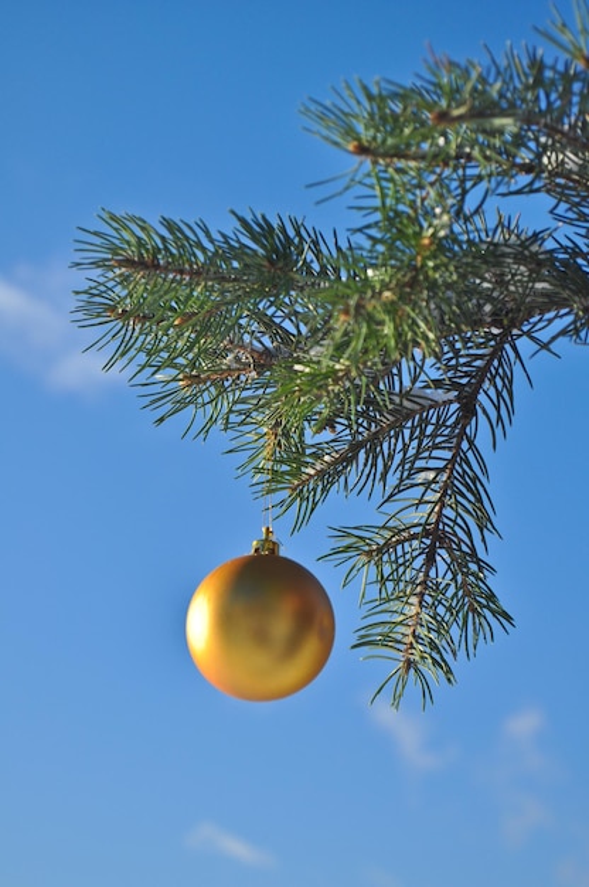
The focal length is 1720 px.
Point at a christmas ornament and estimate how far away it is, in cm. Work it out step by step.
Pixel: (259, 625)
Endpoints: (249, 700), (271, 530)
Size in the image = sqrt((271 - 249)^2 + (700 - 530)^2) = 171 px
Actual size ≈ 6.9 cm
Depth = focal length * actual size / size in the image = 1720 * 6.9 / 171 = 69.4 cm
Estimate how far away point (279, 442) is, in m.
0.760
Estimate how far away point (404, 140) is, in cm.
56.1
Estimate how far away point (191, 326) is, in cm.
69.0
